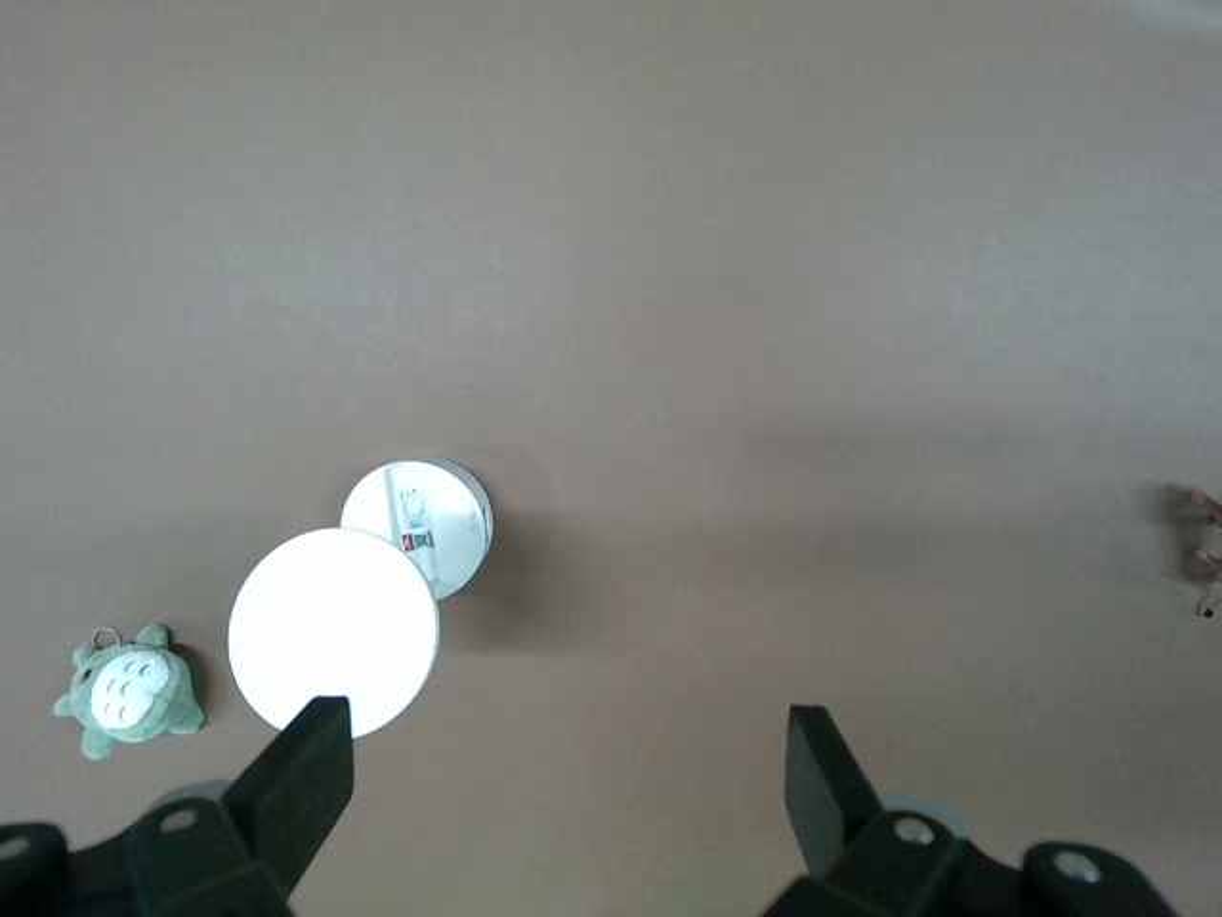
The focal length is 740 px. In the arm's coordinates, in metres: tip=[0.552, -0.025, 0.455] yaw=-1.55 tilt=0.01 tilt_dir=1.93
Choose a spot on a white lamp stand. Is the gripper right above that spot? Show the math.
White lamp stand: pixel (363, 608)
Where the gripper would land: (610, 490)
Error right in the picture: about -0.138 m
Error up in the picture: about -0.039 m
Picture right, in the arm's axes = (cos(yaw), sin(yaw)) = (cos(-1.55), sin(-1.55)) = (0.021, -1.000)
Picture up, in the arm's axes = (-sin(yaw), cos(yaw)) = (1.000, 0.021)
Move = error right * picture right + error up * picture up = -0.138 * (0.021, -1.000) + (-0.039) * (1.000, 0.021) = (-0.042, 0.137) m
Target = tip + move = (0.552, -0.025) + (-0.042, 0.137) = (0.510, 0.112) m
Distance to move = sqrt((-0.042)^2 + 0.137^2) = 0.143 m
Lined up (within 0.02 m)? 0.143 >= 0.02, so no
